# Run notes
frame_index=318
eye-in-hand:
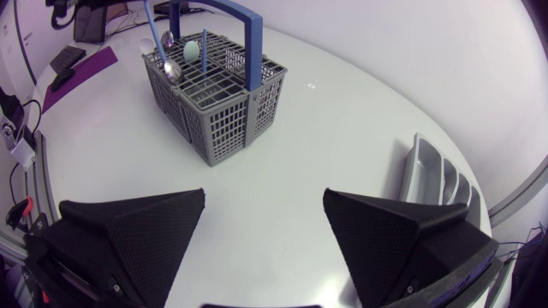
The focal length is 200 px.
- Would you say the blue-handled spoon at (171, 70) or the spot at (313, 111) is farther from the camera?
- the spot at (313, 111)
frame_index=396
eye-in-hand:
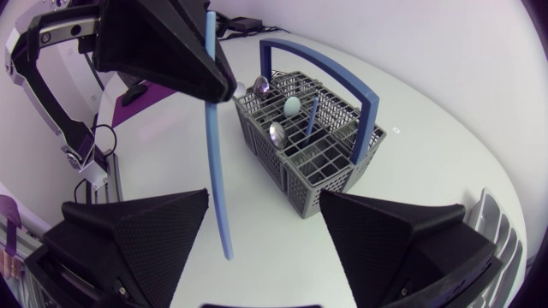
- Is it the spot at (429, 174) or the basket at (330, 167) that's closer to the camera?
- the basket at (330, 167)
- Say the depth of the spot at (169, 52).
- 7.3 cm
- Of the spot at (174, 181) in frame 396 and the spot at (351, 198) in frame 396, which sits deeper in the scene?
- the spot at (174, 181) in frame 396
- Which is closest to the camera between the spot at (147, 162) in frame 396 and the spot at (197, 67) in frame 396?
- the spot at (197, 67) in frame 396
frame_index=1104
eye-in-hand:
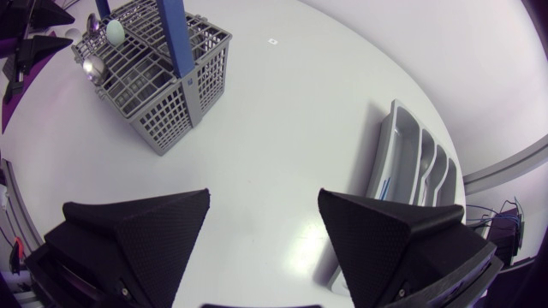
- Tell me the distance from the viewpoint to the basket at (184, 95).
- 18.4 cm
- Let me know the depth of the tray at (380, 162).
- 27.2 cm
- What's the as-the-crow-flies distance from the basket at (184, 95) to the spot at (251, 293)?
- 26.0 cm
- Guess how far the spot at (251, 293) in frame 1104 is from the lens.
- 20.6 cm
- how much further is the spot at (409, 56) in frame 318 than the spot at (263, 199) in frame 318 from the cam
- 18.4 cm
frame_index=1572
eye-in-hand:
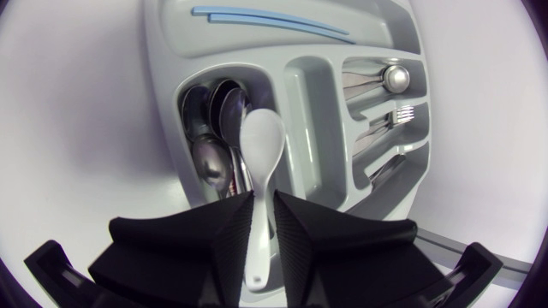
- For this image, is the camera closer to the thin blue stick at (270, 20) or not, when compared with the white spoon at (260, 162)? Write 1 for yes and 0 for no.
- 0
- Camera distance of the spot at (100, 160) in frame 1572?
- 10.1 cm
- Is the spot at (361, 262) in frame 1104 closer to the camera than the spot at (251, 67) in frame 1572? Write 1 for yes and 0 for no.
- 1
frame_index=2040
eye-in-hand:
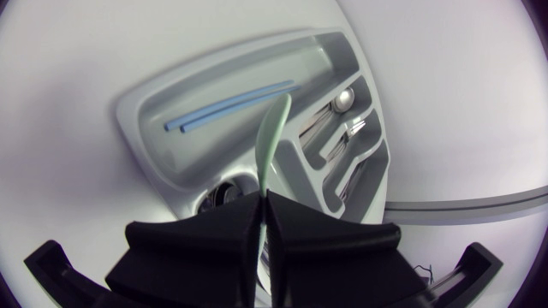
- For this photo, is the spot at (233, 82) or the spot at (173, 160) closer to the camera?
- the spot at (173, 160)
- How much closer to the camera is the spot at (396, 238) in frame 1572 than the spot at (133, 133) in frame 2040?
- 7.2 cm
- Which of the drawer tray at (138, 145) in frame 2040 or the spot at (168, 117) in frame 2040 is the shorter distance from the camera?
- the drawer tray at (138, 145) in frame 2040
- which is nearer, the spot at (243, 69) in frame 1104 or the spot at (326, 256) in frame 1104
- the spot at (326, 256) in frame 1104
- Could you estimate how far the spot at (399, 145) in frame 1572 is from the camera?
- 23.1 cm
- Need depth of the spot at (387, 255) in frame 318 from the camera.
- 4.7 cm
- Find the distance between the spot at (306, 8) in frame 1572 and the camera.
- 16.4 cm
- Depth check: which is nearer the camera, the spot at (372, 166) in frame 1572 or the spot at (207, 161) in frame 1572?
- the spot at (207, 161) in frame 1572
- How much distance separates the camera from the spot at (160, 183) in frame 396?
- 36.7 cm
